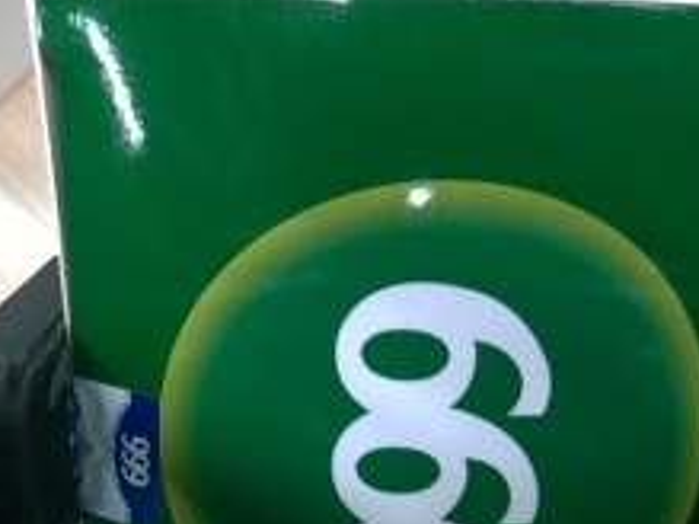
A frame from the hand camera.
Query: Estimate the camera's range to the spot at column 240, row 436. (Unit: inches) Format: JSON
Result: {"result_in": 3}
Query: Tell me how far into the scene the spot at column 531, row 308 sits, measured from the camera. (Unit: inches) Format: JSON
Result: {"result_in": 3}
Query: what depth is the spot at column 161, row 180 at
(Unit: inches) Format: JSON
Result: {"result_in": 3}
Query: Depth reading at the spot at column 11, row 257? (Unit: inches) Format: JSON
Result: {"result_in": 11}
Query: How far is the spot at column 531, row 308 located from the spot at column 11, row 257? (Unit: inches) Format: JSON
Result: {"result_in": 10}
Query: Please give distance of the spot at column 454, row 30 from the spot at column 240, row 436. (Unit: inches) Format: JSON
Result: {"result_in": 2}
